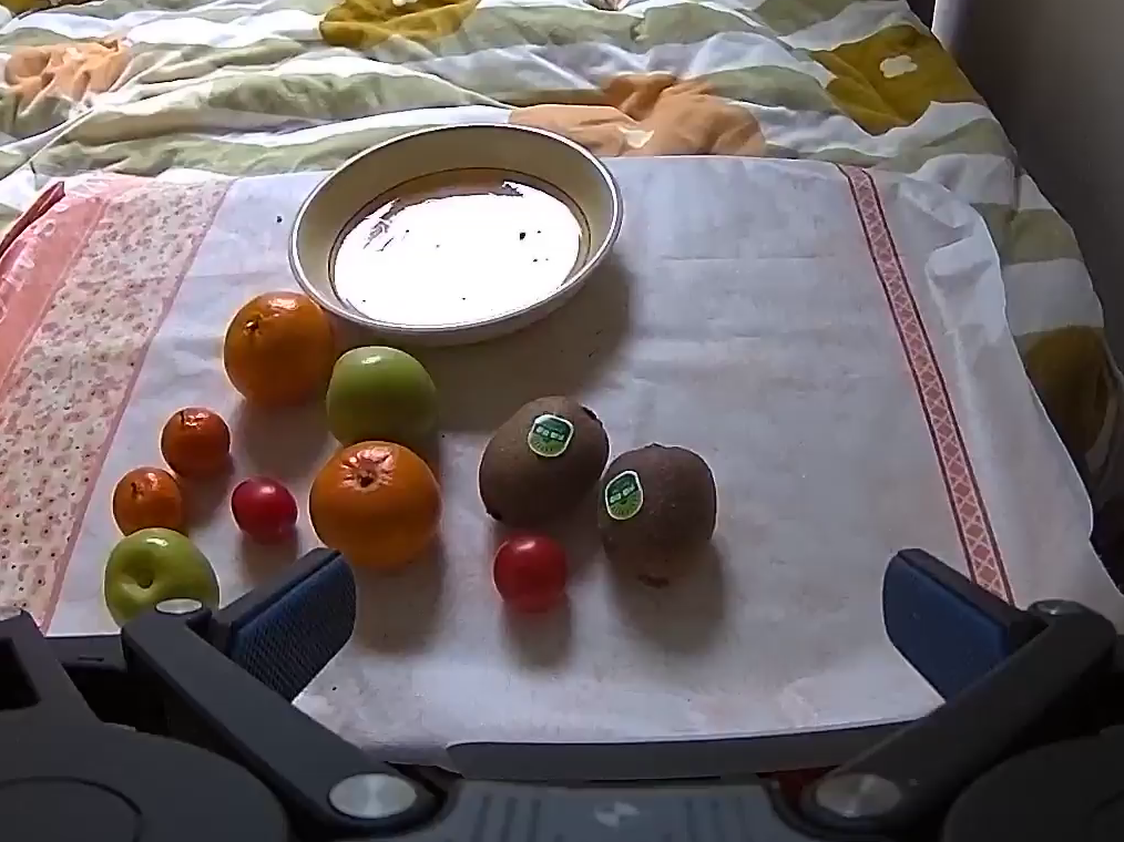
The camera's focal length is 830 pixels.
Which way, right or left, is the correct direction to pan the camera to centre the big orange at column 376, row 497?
left
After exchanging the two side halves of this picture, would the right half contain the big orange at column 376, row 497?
yes
